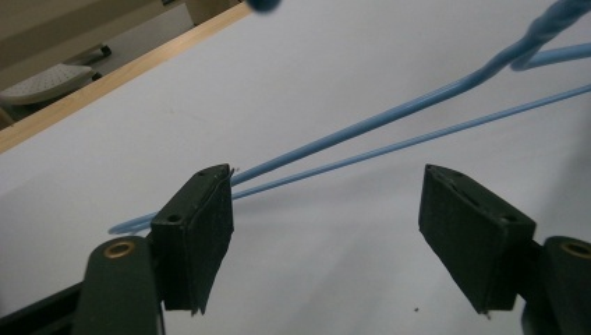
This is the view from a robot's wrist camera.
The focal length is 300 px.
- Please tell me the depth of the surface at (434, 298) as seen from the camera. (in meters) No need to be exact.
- 0.15 meters or so.
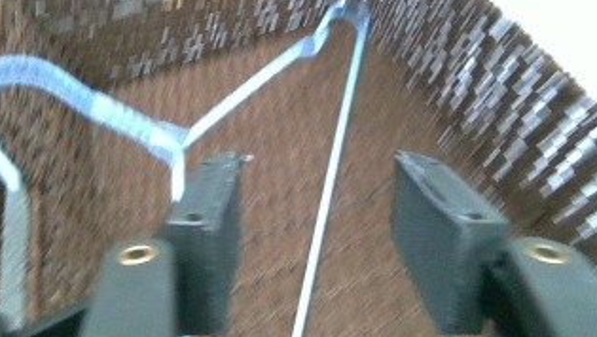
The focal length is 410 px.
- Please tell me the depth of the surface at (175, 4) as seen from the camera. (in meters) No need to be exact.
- 0.32 meters or so.
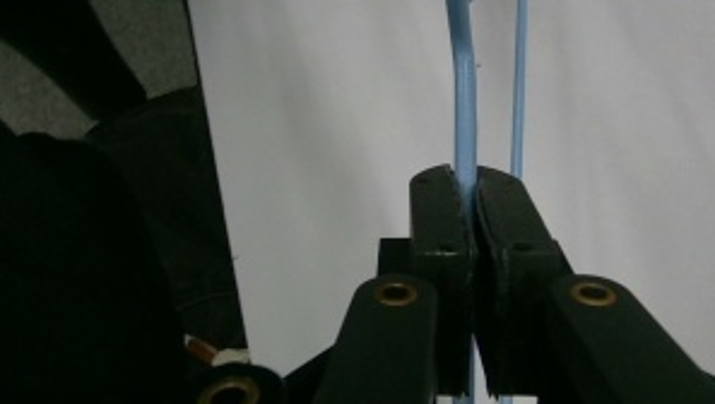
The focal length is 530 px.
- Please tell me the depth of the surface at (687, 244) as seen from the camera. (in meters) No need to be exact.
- 0.21 meters or so.
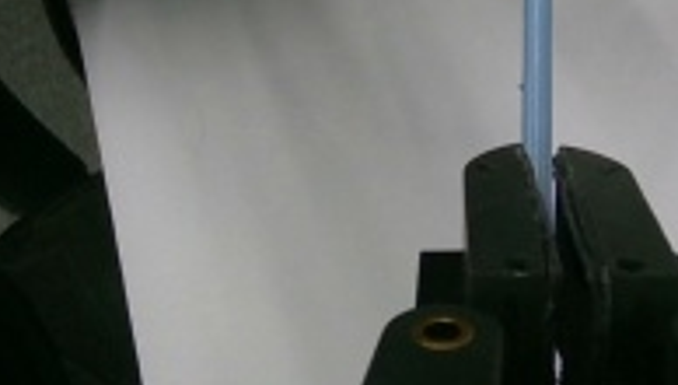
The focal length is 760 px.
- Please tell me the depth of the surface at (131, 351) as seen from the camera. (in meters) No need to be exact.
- 0.37 meters or so.
